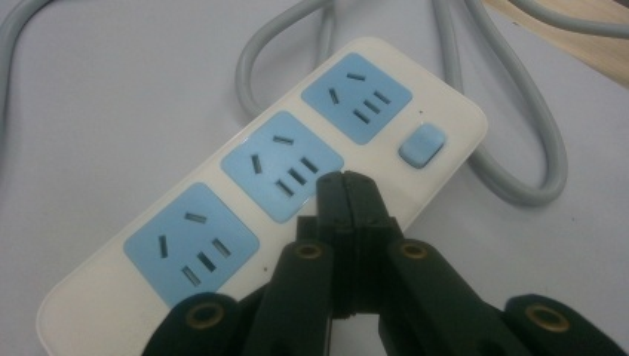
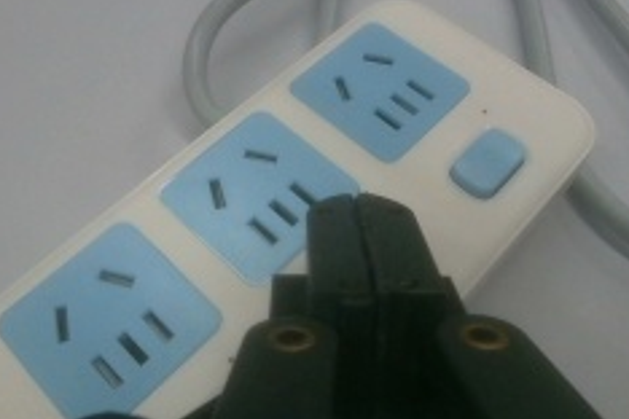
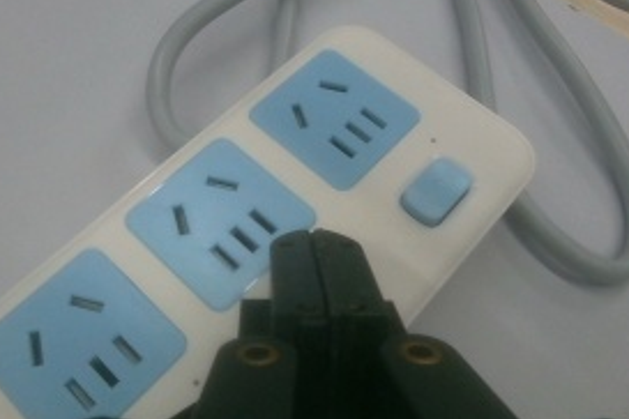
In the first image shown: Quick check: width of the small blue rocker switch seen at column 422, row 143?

12 mm.

